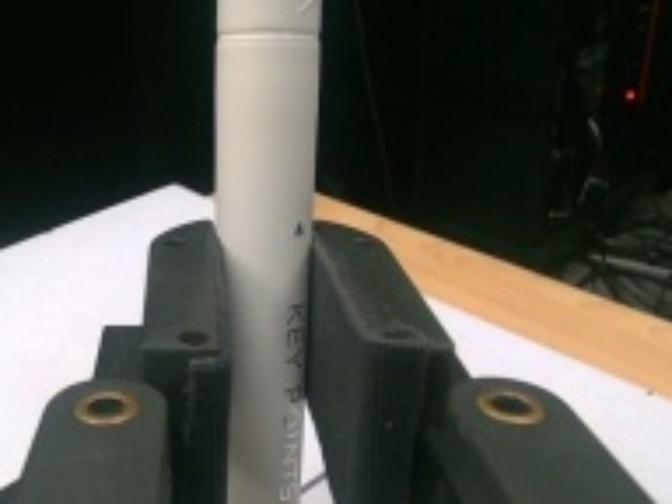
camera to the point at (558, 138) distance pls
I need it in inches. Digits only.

72.2

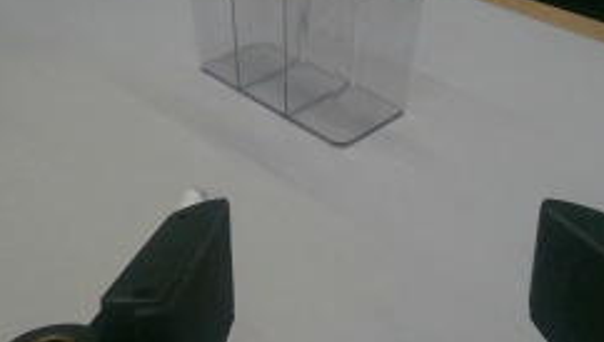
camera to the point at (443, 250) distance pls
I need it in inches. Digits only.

9.1

